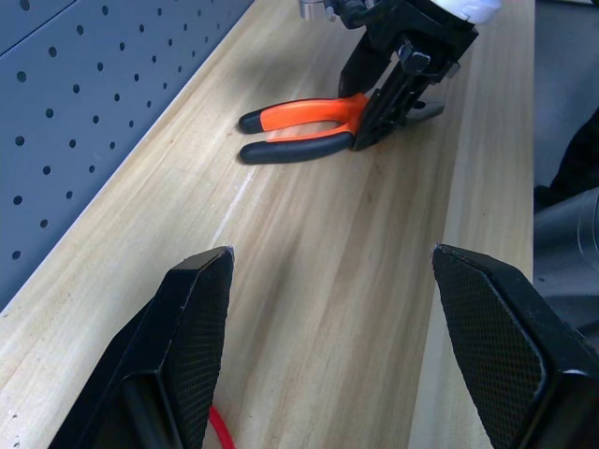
I'd like the distance from the camera to the pliers. Not visible? Then just say 'NOT_FOUND'.
Answer: 0.286 metres
Say the depth of point (591, 244).
Answer: 0.325 metres
